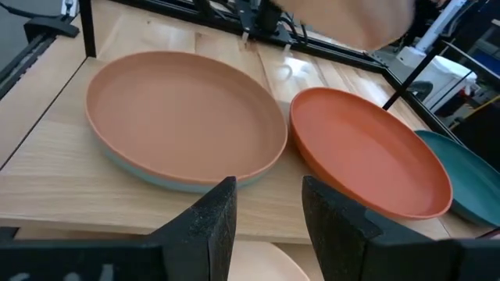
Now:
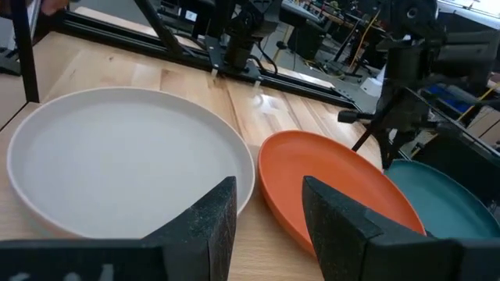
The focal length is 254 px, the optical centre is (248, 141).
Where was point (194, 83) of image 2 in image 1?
[226, 46]
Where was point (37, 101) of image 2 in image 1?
[95, 55]
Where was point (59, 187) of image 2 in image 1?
[123, 125]
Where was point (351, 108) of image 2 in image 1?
[383, 73]
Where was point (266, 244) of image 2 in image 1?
[297, 184]
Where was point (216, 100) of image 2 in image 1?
[247, 62]
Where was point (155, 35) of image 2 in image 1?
[189, 0]
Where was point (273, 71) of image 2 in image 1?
[302, 35]
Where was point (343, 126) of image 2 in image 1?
[373, 88]
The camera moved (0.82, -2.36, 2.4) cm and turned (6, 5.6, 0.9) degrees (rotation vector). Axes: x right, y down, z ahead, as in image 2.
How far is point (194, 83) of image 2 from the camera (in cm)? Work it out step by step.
Match in image 1: (226, 46)
Lens distortion: small
Without the rotation = (226, 46) rotated by (-6, -5.6, -0.9) degrees = (201, 75)
Disparity in y = 75 − 83 = -8 px, too small to triangulate
Estimated depth ≈ 49.3 cm
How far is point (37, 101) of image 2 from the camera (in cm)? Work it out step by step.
Match in image 1: (95, 55)
Lens distortion: small
Without the rotation = (95, 55) rotated by (-6, -5.6, -0.9) degrees = (63, 82)
Disparity in x = 63 − 37 = 26 px
Pixels from centre = 63 − 248 = -185 px
Depth = (focal length × move right − pixels from centre × move ahead) ÷ disparity = (254 × 0.82 − (-185) × 2.4) ÷ 26 = (208.28 − (-444)) ÷ 26 = 652.28 ÷ 26 = 25.1 cm
